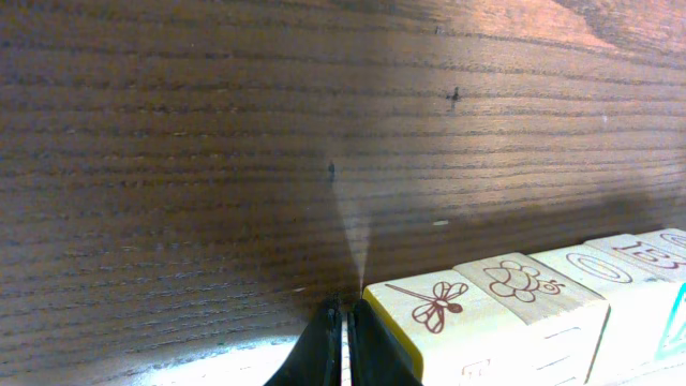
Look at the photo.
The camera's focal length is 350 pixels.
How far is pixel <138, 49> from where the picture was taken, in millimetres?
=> 63 millimetres
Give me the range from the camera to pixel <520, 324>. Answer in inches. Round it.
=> 3 inches
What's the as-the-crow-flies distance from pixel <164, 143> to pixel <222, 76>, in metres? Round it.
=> 0.02 metres
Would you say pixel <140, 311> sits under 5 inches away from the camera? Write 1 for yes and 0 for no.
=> 1
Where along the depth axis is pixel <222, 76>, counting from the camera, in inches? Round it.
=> 3 inches
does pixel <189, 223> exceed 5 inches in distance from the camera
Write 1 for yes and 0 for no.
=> 0
